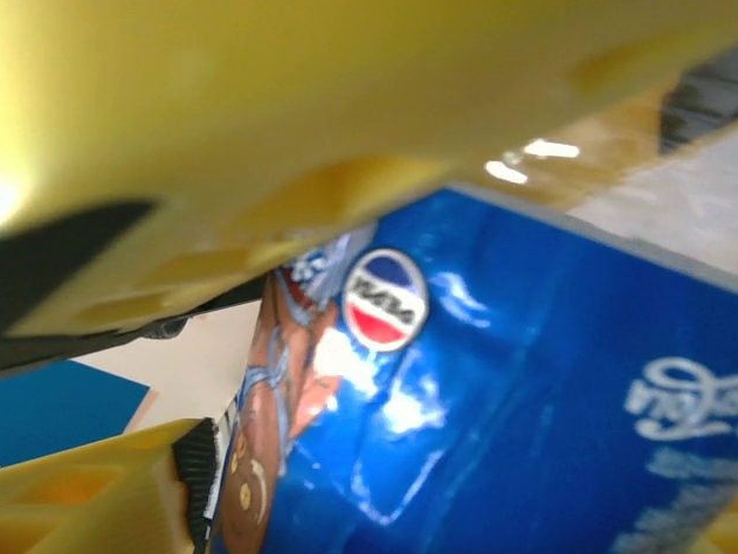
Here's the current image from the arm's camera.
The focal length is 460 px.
Checking: how far is point (x=202, y=373) from my camera right now? Roughly is fine.
Answer:
about 27 in
In this picture, how far from the camera is point (x=207, y=445)? Roughly is fine.
Answer:
about 3 in
Please compute the straight-line distance between point (x=165, y=491) and point (x=202, y=373). Roughly is fine.
Answer:
about 27 in
Is point (x=122, y=385) at less than 20 in from the camera? (yes/no)
Answer:
no
